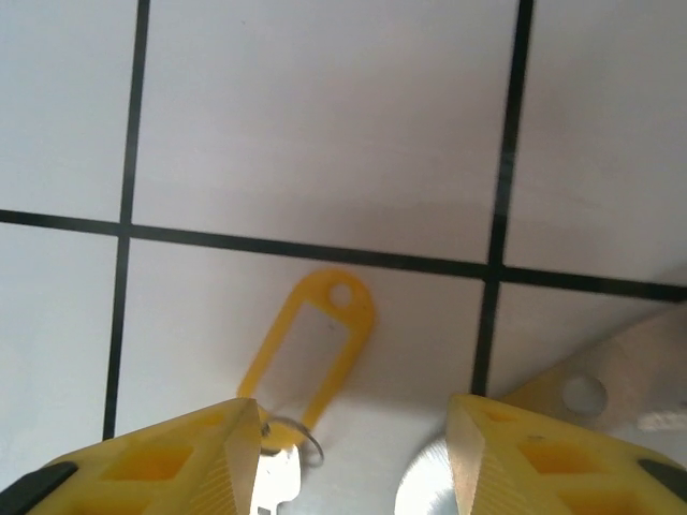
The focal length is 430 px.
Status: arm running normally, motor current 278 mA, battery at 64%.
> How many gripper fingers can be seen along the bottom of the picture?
Two
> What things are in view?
There is a key on a ring with a plastic tag, a flat metal piece with a round hole, a rounded shiny metal object, and two gripper fingers over white tiles.
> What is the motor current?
The motor current is 278 mA.
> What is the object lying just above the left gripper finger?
A yellow key tag
> Distance of the spot at pixel (x=192, y=348) relative to the silvery key seen at (x=273, y=483) (inches)?
1.6 inches
> For this image, determine the depth of the silvery key seen at (x=273, y=483). Use inches.
4.3 inches
> What is the Euclidean distance between the yellow plastic key tag seen at (x=312, y=343) and the spot at pixel (x=126, y=467) (inches)?
2.0 inches
